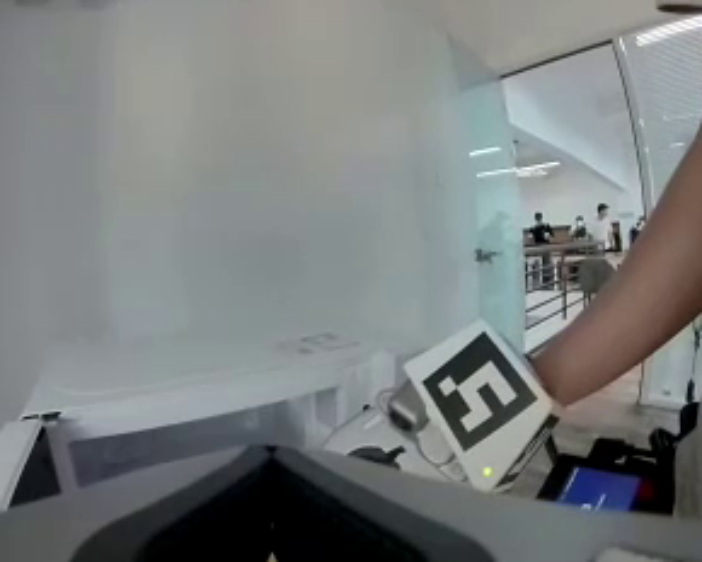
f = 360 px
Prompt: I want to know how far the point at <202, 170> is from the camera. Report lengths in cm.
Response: 111.7 cm

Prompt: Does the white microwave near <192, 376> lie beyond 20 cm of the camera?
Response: yes

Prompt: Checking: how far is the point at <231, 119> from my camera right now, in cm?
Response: 117.6 cm

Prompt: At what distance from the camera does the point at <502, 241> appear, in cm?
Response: 236.4 cm

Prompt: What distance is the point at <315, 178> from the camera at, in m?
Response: 1.413 m

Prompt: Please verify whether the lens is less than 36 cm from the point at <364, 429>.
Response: yes

